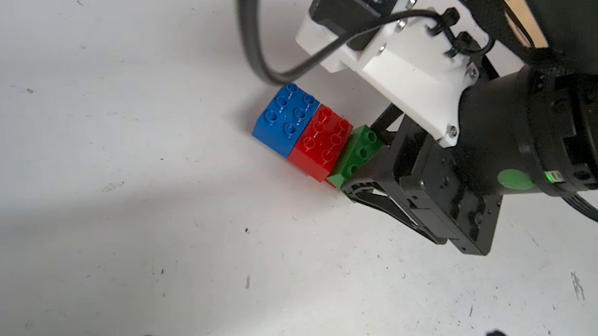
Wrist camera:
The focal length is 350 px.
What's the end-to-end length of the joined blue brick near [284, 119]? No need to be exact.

Approximately 0.05 meters.

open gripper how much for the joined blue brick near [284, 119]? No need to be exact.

Approximately 0.03 meters.

